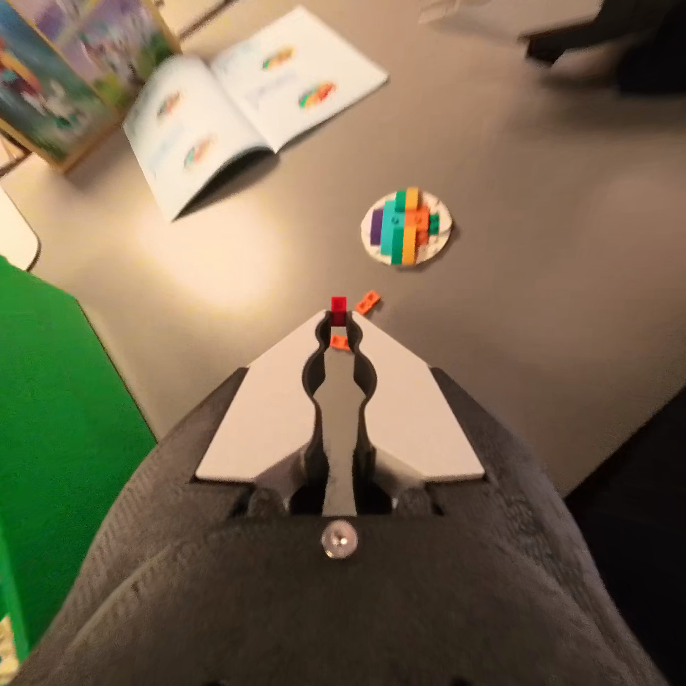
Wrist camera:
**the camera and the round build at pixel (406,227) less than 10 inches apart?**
Yep

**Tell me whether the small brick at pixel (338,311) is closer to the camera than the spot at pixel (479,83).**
Yep

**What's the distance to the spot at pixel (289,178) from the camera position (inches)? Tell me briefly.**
Relative to the camera, the spot at pixel (289,178) sits at a depth of 9.9 inches.

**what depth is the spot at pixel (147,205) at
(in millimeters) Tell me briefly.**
Measured from the camera, the spot at pixel (147,205) is 276 millimeters away.

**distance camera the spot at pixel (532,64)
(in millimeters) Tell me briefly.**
The spot at pixel (532,64) lies at roughly 237 millimeters from the camera.

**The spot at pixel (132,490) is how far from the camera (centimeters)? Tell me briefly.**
The spot at pixel (132,490) has a depth from the camera of 6.1 centimeters.

